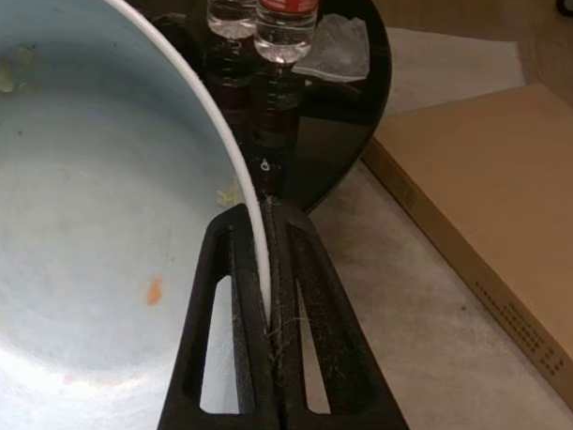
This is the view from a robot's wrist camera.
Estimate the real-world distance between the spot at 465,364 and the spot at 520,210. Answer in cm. around 30.6 cm
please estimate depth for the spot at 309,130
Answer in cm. around 63.7 cm
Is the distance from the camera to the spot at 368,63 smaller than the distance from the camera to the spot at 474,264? yes
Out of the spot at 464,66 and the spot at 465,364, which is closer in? the spot at 465,364
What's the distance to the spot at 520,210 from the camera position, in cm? around 112.3 cm
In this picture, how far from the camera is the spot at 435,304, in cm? around 106.6 cm
